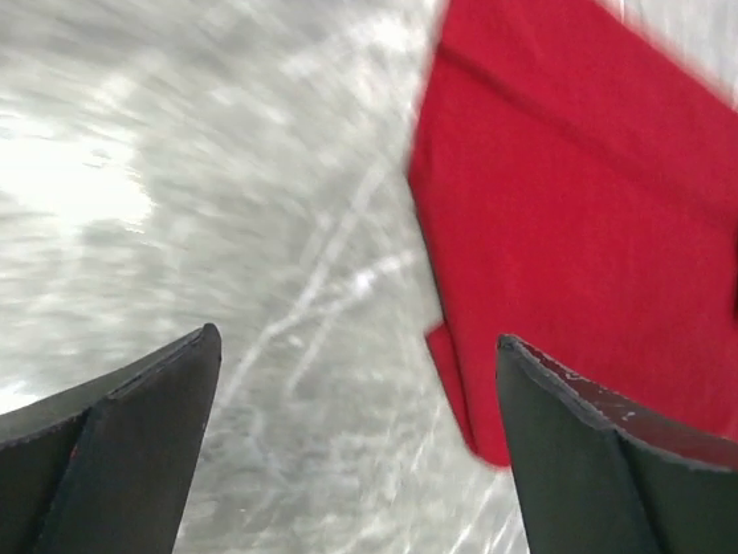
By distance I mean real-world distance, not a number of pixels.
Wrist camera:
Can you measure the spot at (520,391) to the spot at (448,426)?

Around 0.243 meters

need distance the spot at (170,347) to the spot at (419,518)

Around 0.275 meters

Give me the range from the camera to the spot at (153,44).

Around 0.269 meters

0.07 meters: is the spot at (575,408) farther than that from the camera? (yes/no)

Yes

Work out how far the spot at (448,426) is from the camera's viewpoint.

Around 0.355 meters

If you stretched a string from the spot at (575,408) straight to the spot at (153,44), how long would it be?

Around 0.274 meters

